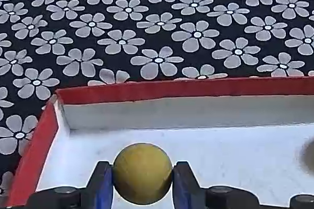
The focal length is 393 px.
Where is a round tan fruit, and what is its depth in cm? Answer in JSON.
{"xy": [142, 173], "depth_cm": 14.5}
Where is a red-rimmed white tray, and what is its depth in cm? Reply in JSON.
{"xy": [251, 87], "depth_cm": 21.8}
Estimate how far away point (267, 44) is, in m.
0.307
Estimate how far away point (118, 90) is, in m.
0.223
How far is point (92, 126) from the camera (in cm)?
23.8
